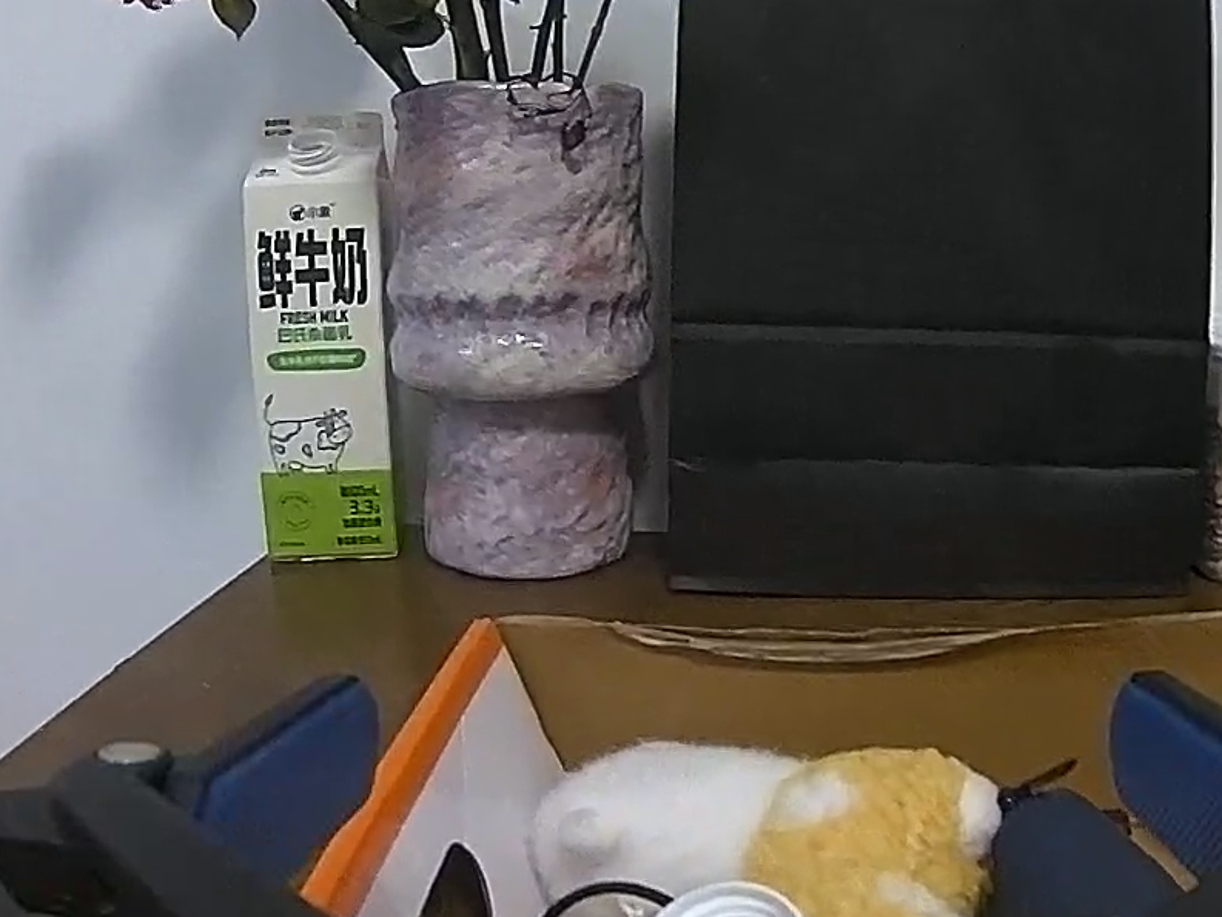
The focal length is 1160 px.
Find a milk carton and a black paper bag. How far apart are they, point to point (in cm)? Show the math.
Milk carton: pixel (322, 461), depth ~ 57.3 cm
Black paper bag: pixel (939, 211), depth ~ 52.1 cm
Gap across the image ~ 33.1 cm
Depth gap = 57.3 - 52.1 = 5.2 cm
Distance = sqrt(gap across the image**2 + depth gap**2) = sqrt(33.1**2 + 5.2**2) = 33.5 cm
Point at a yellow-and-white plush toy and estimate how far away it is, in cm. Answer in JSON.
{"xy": [879, 845], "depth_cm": 23.3}
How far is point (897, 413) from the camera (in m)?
0.535
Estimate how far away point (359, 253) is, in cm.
56.0
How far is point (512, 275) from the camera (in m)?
0.520
